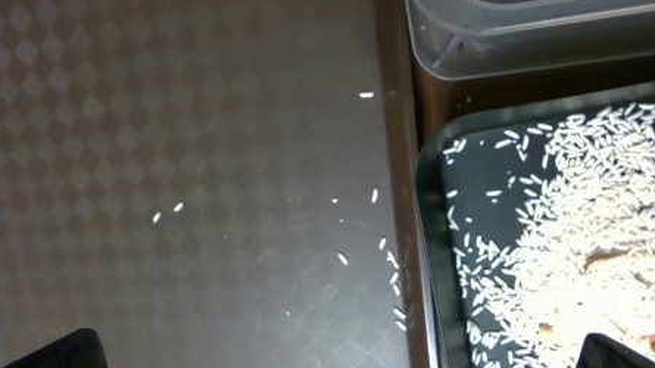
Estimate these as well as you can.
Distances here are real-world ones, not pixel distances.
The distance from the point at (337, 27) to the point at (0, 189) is 9 inches.
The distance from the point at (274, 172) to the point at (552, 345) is 6 inches.
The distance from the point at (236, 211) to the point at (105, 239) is 3 inches.
